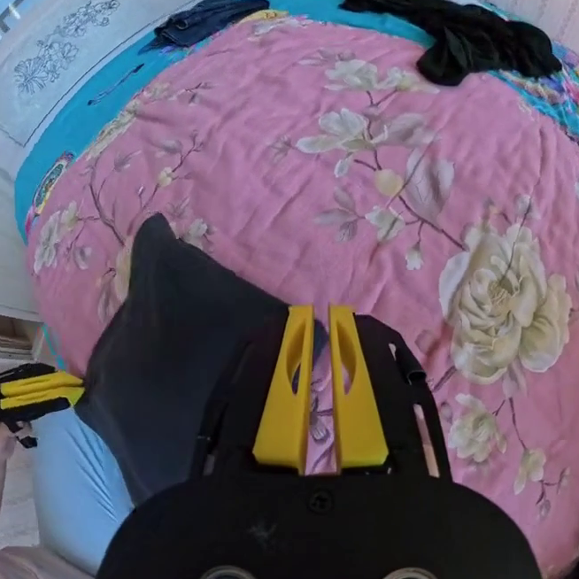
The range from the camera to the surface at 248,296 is 240 millimetres.
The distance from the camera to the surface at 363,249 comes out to 245 millimetres.
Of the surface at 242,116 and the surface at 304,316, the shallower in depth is the surface at 304,316.
